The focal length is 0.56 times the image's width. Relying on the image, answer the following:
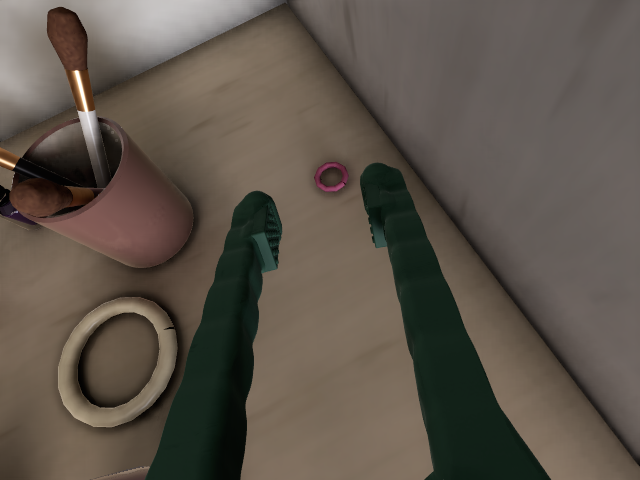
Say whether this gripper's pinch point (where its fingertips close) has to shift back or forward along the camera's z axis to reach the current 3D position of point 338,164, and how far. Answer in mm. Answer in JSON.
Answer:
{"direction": "forward", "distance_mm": 104}

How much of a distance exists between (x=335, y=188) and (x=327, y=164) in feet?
0.073

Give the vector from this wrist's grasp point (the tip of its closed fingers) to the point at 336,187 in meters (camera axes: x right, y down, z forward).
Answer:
(0.012, -0.022, 0.097)

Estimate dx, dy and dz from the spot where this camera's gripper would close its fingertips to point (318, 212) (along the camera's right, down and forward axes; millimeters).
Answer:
(-1, -3, 96)

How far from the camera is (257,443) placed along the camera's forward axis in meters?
0.215

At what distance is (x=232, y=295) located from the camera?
0.107 metres

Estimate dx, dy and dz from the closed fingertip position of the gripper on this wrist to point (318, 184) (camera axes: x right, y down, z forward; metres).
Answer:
(-0.001, -0.024, 0.100)

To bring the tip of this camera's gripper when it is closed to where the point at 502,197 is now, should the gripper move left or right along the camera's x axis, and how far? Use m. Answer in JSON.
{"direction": "right", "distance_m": 0.090}

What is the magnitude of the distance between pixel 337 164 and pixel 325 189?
2.3cm

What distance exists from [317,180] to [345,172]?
0.022m

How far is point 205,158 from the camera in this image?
305mm

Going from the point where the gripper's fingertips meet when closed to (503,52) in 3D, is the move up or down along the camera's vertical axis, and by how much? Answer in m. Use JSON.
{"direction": "up", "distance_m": 0.052}

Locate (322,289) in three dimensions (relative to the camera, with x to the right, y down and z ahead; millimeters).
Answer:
(2, 33, 245)

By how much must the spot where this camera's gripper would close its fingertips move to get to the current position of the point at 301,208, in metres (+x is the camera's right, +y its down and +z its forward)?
(-0.014, -0.006, 0.099)

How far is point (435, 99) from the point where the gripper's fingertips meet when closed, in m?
0.088

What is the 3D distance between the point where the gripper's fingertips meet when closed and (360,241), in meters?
0.088

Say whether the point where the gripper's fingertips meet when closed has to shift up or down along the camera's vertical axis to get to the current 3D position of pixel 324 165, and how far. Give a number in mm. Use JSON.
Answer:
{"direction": "up", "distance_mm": 40}

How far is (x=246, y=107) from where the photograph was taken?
0.321m

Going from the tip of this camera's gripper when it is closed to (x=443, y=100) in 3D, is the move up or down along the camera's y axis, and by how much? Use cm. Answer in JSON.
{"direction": "up", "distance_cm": 5.5}

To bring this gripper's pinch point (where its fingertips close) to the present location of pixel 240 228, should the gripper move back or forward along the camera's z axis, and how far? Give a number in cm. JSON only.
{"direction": "back", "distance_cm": 2.3}
